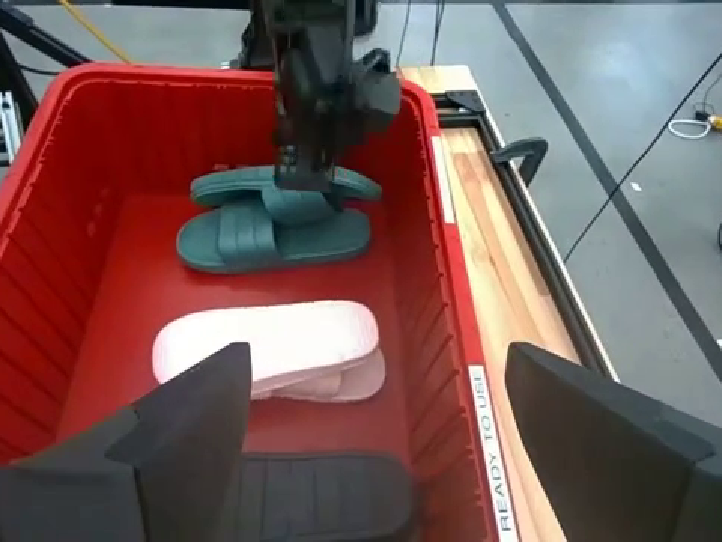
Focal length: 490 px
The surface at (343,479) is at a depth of 44.1 cm.
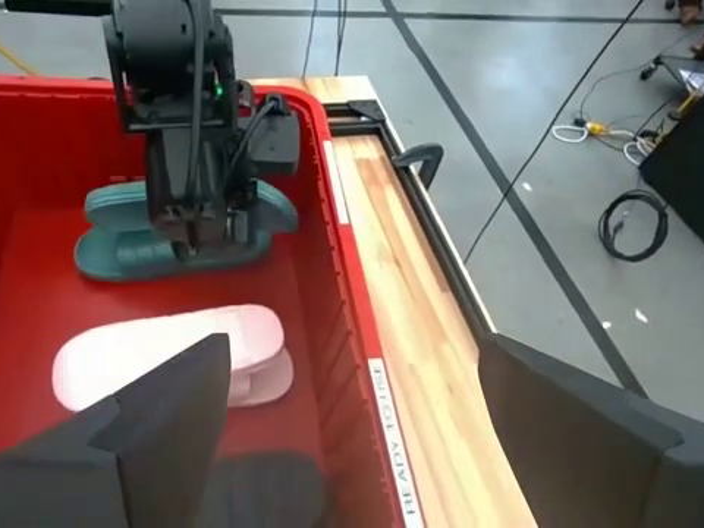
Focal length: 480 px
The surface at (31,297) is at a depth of 55.9 cm.
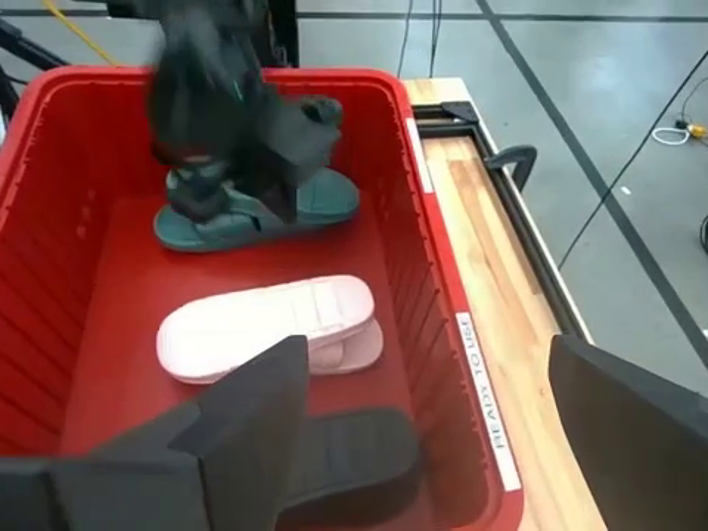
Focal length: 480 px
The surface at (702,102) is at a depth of 246.8 cm.
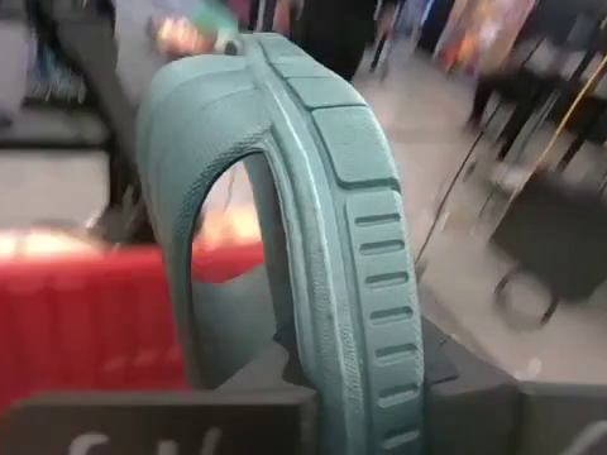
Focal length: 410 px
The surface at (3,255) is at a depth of 55.5 cm.
